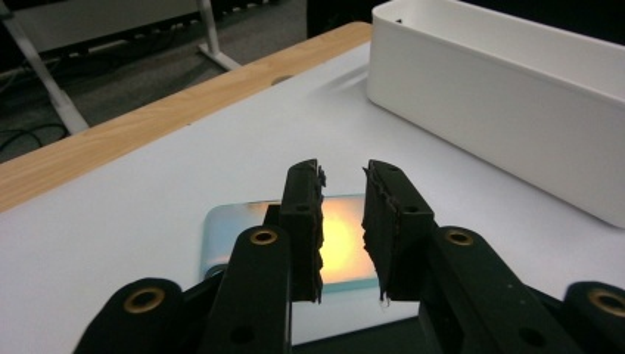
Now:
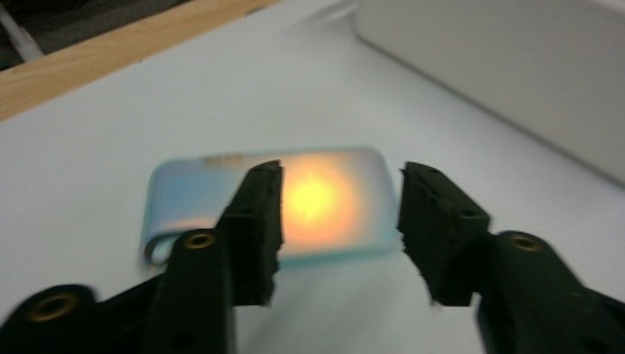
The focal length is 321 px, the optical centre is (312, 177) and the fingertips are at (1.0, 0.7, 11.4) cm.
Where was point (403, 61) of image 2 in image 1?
[408, 120]
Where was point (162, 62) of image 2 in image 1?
[207, 125]
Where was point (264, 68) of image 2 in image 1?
[291, 129]
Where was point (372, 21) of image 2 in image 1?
[380, 85]
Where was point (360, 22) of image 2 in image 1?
[370, 87]
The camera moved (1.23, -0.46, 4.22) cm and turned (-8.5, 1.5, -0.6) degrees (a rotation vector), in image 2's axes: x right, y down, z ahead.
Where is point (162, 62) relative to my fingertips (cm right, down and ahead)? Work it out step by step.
Match in image 1: (207, 125)
Lens distortion: small
Corrected for the turn = (207, 125) rotated by (8.5, -1.5, 0.6) degrees = (194, 73)
Shift in x = 194 - 162 = 32 px
Pixels from centre = 194 - 312 = -118 px
Depth = (focal length * move right - pixels from centre * move ahead) / shift = (321 * 1.23 - (-118) * 4.22) / 32 = (394.83 - (-497.96)) / 32 = 892.79 / 32 = 27.9 cm
Right of the camera = (x - centre x) * depth / focal length = (162 - 312) * 27.9 / 321 = -13.0 cm
Down from the camera = (y - centre y) * depth / focal length = (62 - 177) * 27.9 / 321 = -10.0 cm
From the fingertips = (right, down, depth) - fingertips = (-13.0, -10.0, 27.9) - (1.0, 0.7, 11.4) = (-14.0, -10.7, 16.5) cm
Is that point where the fingertips would close? no
